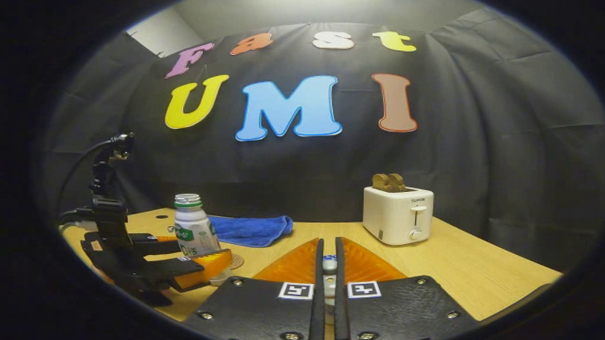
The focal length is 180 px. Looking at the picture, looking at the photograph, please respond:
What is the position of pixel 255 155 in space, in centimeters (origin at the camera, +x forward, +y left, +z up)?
(58.2, 15.6, 5.6)

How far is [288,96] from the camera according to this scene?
0.567 metres

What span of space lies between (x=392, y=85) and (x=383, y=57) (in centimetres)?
17.3

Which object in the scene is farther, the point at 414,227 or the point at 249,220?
the point at 249,220

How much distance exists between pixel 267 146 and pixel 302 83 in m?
0.278

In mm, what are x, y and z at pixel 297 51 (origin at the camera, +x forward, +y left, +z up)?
(574, 33, 544)

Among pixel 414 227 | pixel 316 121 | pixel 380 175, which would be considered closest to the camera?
pixel 414 227

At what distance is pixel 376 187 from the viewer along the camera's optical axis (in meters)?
0.491

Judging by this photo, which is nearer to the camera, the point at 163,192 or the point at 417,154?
the point at 417,154

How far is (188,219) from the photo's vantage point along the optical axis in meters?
0.191

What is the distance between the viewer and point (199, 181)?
2.016ft

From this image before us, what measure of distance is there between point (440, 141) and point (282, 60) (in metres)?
0.685

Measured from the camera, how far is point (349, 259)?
0.100m

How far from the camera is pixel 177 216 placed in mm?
191

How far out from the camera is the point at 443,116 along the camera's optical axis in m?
0.480

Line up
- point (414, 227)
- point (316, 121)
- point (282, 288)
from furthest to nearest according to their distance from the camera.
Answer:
1. point (316, 121)
2. point (414, 227)
3. point (282, 288)

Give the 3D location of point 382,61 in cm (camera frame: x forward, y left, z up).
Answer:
(52.7, -29.8, 49.4)

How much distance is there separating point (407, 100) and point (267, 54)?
1.950ft

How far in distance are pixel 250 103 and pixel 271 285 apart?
63.7 cm

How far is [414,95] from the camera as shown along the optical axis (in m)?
0.513

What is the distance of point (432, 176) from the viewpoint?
513 millimetres

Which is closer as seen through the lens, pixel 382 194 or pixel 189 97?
pixel 382 194

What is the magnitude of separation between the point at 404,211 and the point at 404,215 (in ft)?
0.037
